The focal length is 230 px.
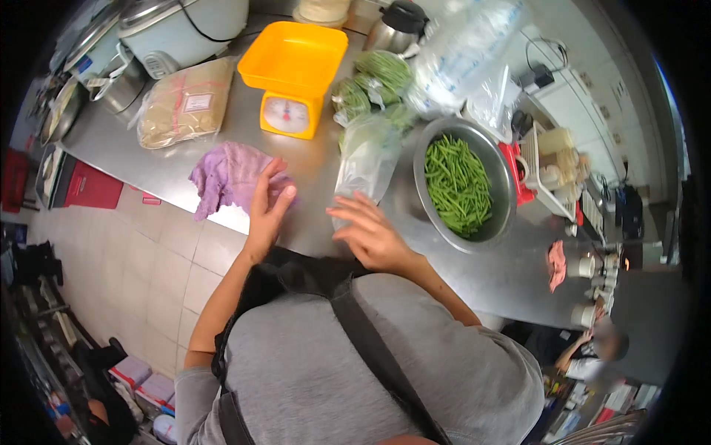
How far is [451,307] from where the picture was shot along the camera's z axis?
34.0 cm

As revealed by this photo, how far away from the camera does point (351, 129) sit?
359 mm

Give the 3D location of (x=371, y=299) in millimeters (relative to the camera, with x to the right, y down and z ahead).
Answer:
(25, 72, 237)

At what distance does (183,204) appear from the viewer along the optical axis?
40.3 centimetres

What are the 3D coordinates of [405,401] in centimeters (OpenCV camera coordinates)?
(4.3, 12.9, 13.4)

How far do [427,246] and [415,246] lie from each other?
31mm

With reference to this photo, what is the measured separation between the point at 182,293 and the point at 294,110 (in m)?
1.26

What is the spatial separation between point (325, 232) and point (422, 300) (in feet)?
0.87

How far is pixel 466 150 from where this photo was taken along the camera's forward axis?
0.47 metres

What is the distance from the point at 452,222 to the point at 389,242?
8.74 inches

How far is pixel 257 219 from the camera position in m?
0.33

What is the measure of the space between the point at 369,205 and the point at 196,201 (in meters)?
0.35

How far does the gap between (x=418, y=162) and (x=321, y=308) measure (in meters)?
0.31

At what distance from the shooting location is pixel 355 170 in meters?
0.37

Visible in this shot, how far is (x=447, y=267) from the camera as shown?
51.0 centimetres

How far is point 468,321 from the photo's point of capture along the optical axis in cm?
33.8

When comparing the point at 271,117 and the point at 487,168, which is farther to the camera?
the point at 487,168

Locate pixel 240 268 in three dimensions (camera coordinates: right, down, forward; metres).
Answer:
(-0.169, 0.058, 0.326)

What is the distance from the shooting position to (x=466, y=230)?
48.1 centimetres
